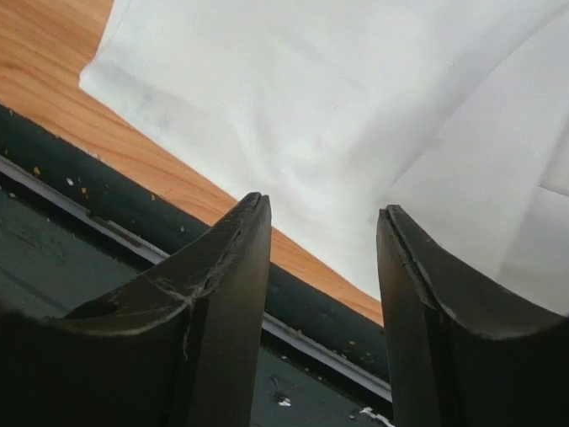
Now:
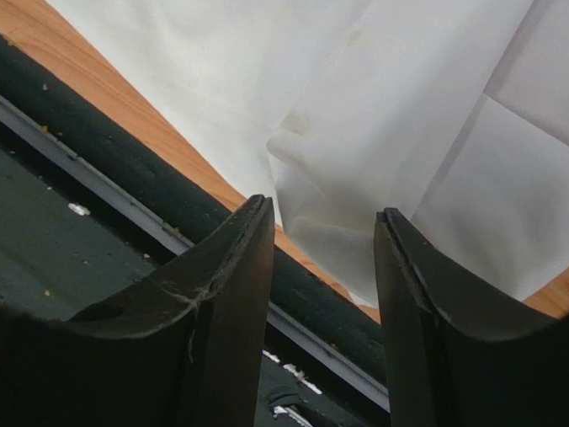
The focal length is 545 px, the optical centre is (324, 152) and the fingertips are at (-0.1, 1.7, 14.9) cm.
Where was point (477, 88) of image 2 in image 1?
[533, 183]
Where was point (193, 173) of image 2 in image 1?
[321, 284]
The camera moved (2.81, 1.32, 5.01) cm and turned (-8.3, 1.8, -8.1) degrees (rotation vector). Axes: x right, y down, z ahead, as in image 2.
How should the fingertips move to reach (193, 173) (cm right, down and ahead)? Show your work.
Same point in image 1: (321, 284)
Lens distortion: small
With the camera's turn undone = (321, 284) rotated by (8.3, -1.8, 8.1) degrees = (292, 200)
Shift in x = 292 - 193 = 99 px
Pixels from centre = 292 - 324 = -32 px
Depth = (focal length × move right - pixels from centre × move ahead) / shift = (545 × 2.81 - (-32) × 5.01) / 99 = (1531.45 - (-160.32)) / 99 = 1691.77 / 99 = 17.1 cm
Right of the camera = (x - centre x) × depth / focal length = (193 - 324) × 17.1 / 545 = -4.1 cm
Down from the camera = (y - centre y) × depth / focal length = (173 - 152) × 17.1 / 545 = 0.7 cm
From the fingertips = (right, down, depth) - fingertips = (-4.1, 0.7, 17.1) - (-0.1, 1.7, 14.9) = (-4.0, -1.0, 2.2) cm
Would closing now pinch that exact spot? no
